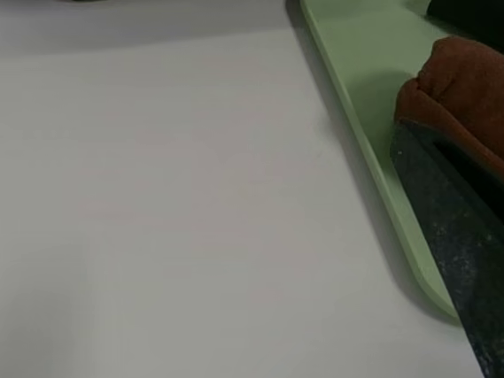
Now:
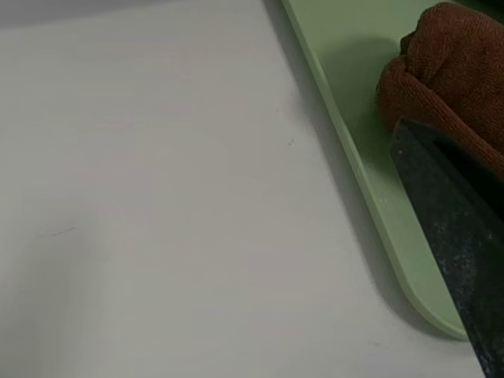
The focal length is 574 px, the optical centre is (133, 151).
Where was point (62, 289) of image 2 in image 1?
[116, 262]
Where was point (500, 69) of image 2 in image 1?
[499, 88]
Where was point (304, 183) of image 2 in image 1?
[330, 188]
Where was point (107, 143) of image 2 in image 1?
[159, 147]
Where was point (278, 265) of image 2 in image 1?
[305, 254]
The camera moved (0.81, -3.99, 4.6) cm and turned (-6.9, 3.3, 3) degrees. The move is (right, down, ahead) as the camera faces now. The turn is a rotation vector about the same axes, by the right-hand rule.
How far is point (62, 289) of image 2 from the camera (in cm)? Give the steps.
Same point in image 1: (116, 262)
Lens distortion: small
With the camera's turn undone = (116, 262) rotated by (6.9, -3.3, -3) degrees = (87, 193)
Shift in y = 193 - 289 = -96 px
Pixels from centre = 193 - 151 = 42 px
Depth = (focal length * move down - pixels from centre * move ahead) / shift = (574 * (-3.99) - 42 * 4.6) / (-96) = (-2290.26 - 193.2) / (-96) = -2483.46 / (-96) = 25.9 cm
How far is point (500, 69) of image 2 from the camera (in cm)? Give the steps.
Same point in image 1: (499, 88)
Lens distortion: small
With the camera's turn undone = (499, 88) rotated by (6.9, -3.3, -3) degrees = (456, 2)
Shift in y = 2 - 69 = -67 px
Pixels from centre = 2 - 151 = -149 px
Depth = (focal length * move down - pixels from centre * move ahead) / shift = (574 * (-3.99) - (-149) * 4.6) / (-67) = (-2290.26 - (-685.4)) / (-67) = -1604.86 / (-67) = 24.0 cm
